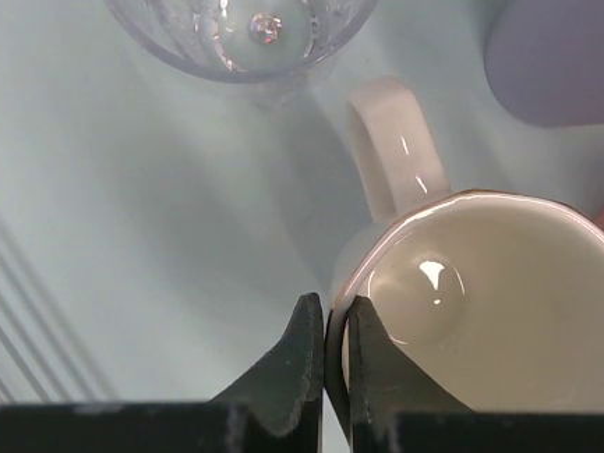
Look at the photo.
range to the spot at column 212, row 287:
23.9 cm
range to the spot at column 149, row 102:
23.6 cm
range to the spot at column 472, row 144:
23.4 cm
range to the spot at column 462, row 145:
23.4 cm
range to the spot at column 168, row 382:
24.1 cm
